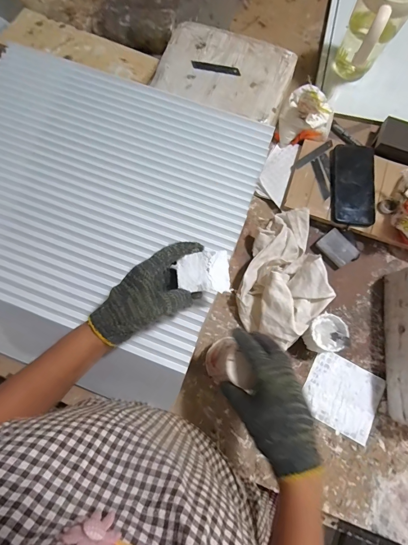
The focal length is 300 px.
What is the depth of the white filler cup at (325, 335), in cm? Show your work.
Edges: (301, 337), (349, 337)
Actual size across the view: about 8.4 cm
Size in the image = 349 - 301 = 48 px
Depth = focal length * actual size / size in the image = 300 * 8.4 / 48 = 52.5 cm
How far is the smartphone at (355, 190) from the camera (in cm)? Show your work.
Edges: (352, 145), (353, 227)
Actual size across the view: about 16.6 cm
Size in the image = sqrt((353 - 352)^2 + (227 - 145)^2) = 82 px
Depth = focal length * actual size / size in the image = 300 * 16.6 / 82 = 60.7 cm
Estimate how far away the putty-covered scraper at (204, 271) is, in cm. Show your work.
Edges: (171, 267), (229, 267)
Actual size across the view: about 7.8 cm
Size in the image = 229 - 171 = 58 px
Depth = focal length * actual size / size in the image = 300 * 7.8 / 58 = 40.3 cm
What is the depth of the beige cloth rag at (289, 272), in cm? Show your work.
Edges: (285, 211), (285, 350)
Actual size across the view: about 25.1 cm
Size in the image = 350 - 211 = 139 px
Depth = focal length * actual size / size in the image = 300 * 25.1 / 139 = 54.2 cm
